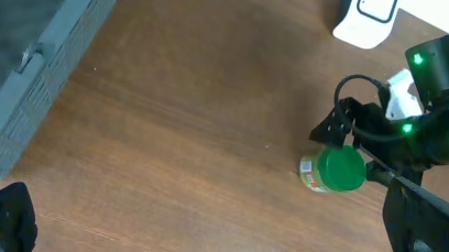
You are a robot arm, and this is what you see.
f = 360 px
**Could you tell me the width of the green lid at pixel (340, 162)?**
6.1 cm

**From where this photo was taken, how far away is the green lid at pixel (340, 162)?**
46.3 cm

